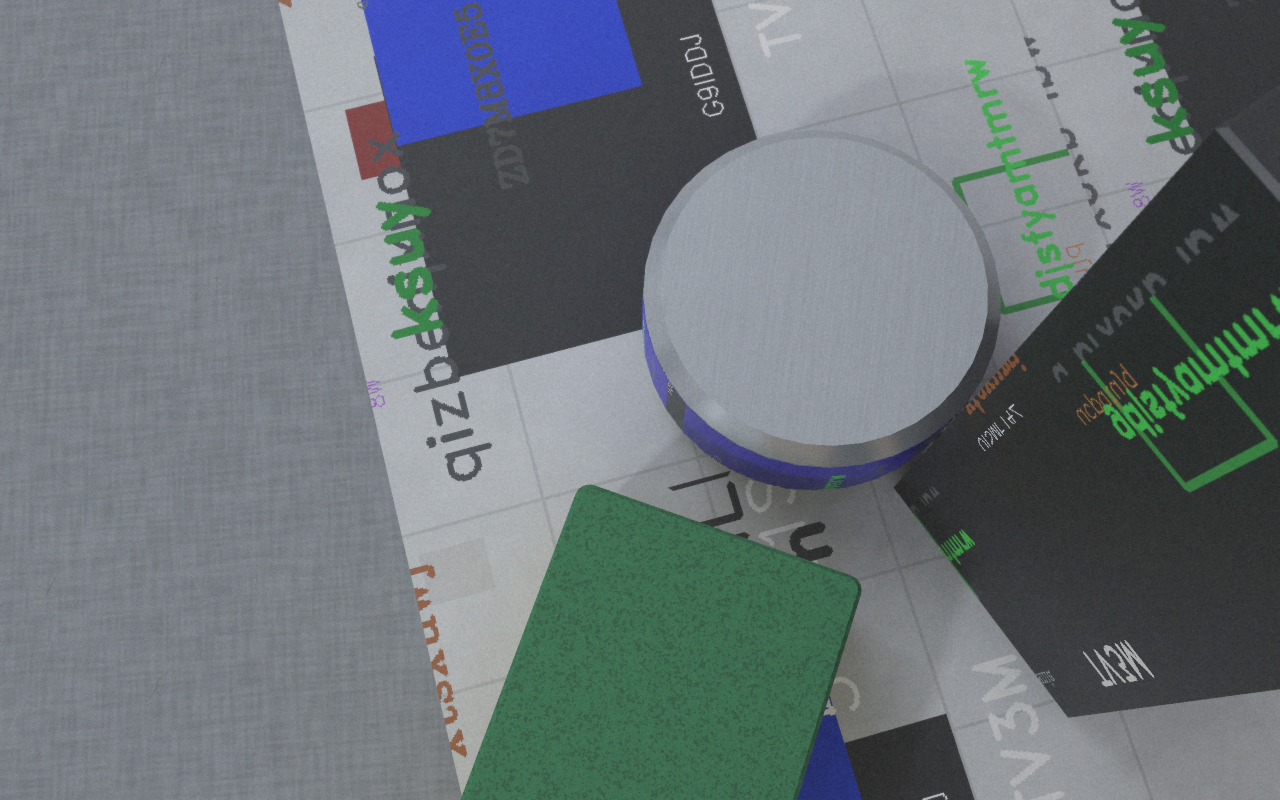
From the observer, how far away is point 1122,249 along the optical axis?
0.181 meters

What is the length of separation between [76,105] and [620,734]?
0.750 feet

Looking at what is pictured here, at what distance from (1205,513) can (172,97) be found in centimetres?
28.8

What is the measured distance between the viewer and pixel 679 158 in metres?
0.363

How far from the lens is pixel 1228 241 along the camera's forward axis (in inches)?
6.31

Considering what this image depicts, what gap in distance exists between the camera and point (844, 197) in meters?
0.322

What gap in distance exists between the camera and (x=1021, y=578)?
0.294m

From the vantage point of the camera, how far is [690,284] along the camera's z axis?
316 mm

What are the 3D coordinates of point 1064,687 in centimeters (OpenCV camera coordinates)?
(9.8, 6.7, 31.2)

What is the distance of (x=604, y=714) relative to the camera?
286 millimetres

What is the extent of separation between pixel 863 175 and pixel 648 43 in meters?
0.084

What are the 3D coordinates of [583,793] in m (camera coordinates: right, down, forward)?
(-0.012, 0.083, 0.282)

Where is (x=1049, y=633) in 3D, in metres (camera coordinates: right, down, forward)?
(0.091, 0.052, 0.299)

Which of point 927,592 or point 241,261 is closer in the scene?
point 927,592

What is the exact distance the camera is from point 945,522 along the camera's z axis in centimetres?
31.7

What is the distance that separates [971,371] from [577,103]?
0.132 meters

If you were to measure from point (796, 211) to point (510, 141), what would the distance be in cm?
8.8

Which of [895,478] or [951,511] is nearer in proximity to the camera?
[951,511]

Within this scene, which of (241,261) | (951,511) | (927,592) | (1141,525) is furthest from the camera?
(241,261)

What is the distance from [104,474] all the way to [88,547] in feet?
0.061

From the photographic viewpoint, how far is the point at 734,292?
315 mm

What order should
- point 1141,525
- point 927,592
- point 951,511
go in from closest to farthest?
1. point 1141,525
2. point 951,511
3. point 927,592
